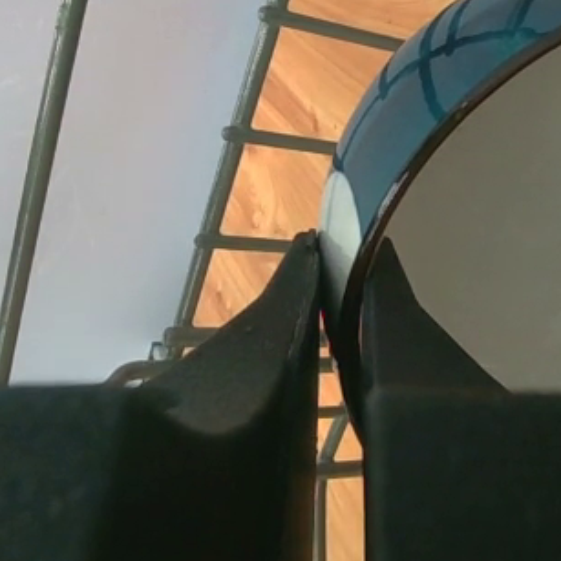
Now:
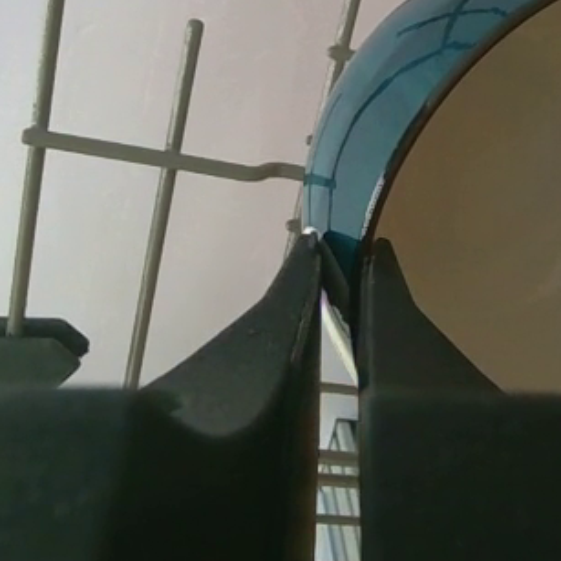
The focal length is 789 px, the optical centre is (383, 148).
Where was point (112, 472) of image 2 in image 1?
on the gripper
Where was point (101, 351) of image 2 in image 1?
out of view
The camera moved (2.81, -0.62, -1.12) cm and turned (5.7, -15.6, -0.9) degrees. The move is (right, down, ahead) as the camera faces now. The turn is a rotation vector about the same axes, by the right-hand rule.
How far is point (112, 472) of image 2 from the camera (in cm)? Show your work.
Same point in image 1: it moves with the camera, so can't triangulate
Depth ≈ 3.5 cm
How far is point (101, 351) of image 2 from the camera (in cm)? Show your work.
Same point in image 1: out of view, so can't triangulate
Depth ≈ 69.3 cm
